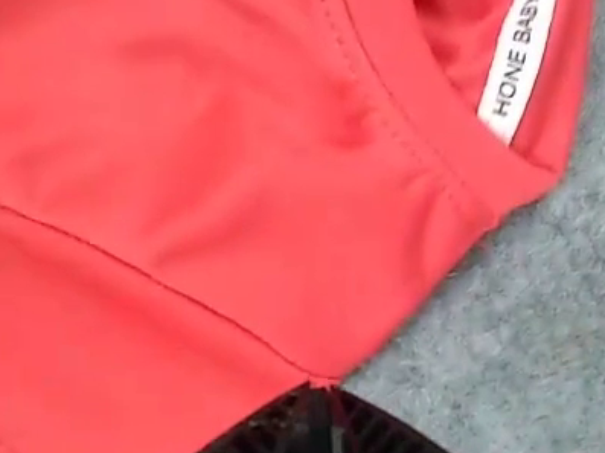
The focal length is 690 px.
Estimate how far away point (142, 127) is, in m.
0.166
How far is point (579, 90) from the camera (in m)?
0.169
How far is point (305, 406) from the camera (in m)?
0.124
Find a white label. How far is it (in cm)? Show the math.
Pixel: (523, 38)
Endpoints: (498, 38), (544, 49)
Apparent span = sqrt((544 - 498)^2 + (49 - 38)^2) = 47 px
True span: about 1.1 cm
Depth = focal length * true span / apparent span = 690 * 1.1 / 47 = 16.1 cm
